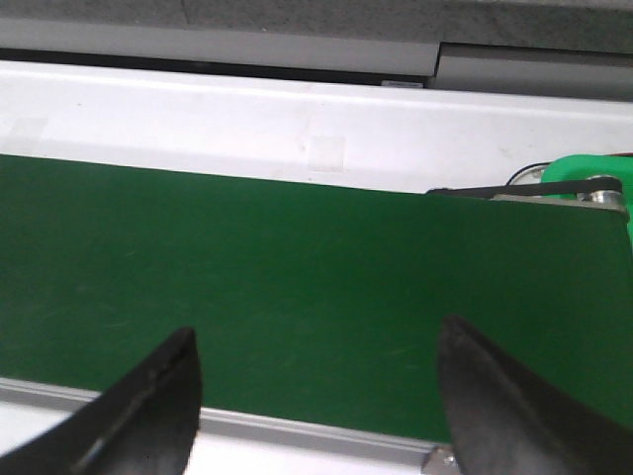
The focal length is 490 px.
Prompt: Estimate the depth separation of the surface at (272, 69) relative to the surface at (405, 25). Use a full sentence.
Response: Measured from the camera, the surface at (272, 69) sits behind the surface at (405, 25) by 8 cm.

Prompt: Which is nearer to the camera, would you say: the surface at (53, 288) or the surface at (236, 40)? Use a full sentence.
Response: When the surface at (53, 288) and the surface at (236, 40) are compared by distance to the camera, the closer is the surface at (53, 288).

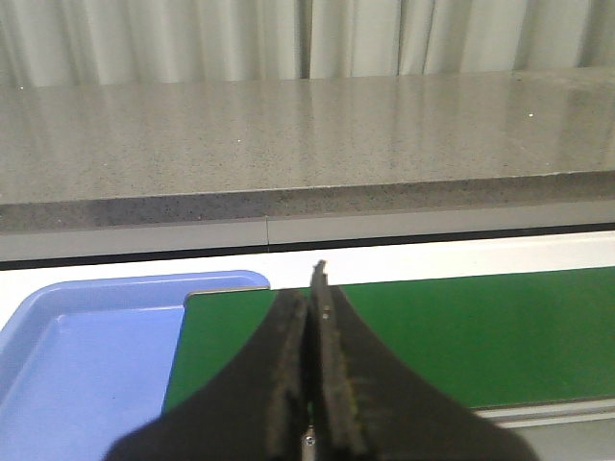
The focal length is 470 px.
Prompt: Estimate the depth separation of the surface at (92, 143) relative to the surface at (600, 364). Use a full sentence.
Response: Measured from the camera, the surface at (92, 143) sits behind the surface at (600, 364) by 40 cm.

Prompt: Which is nearer to the camera, would you say: the surface at (430, 336) or the surface at (83, 73)? Use a full sentence.
Response: When the surface at (430, 336) and the surface at (83, 73) are compared by distance to the camera, the closer is the surface at (430, 336).

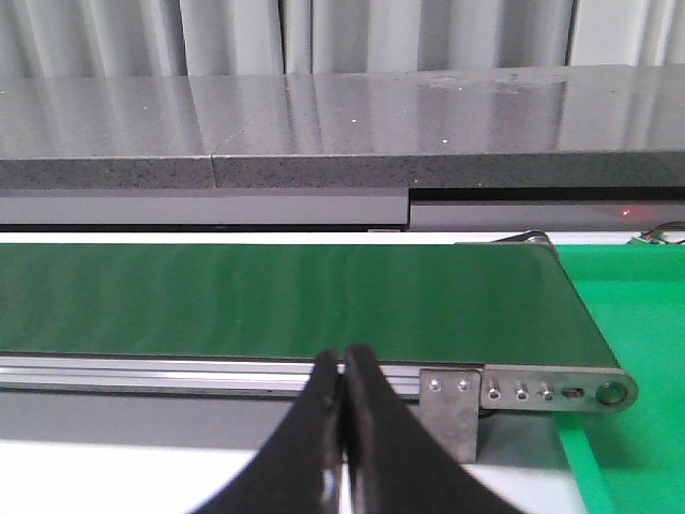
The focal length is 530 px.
Prompt: Estimate the depth separation of the surface at (212, 53) relative to the surface at (448, 431). Use a full sentence.
Response: Measured from the camera, the surface at (212, 53) sits behind the surface at (448, 431) by 93 cm.

Prompt: Which is nearer to the camera, would you say: the surface at (386, 489) or the surface at (165, 306)? Use a full sentence.
Response: When the surface at (386, 489) and the surface at (165, 306) are compared by distance to the camera, the closer is the surface at (386, 489).

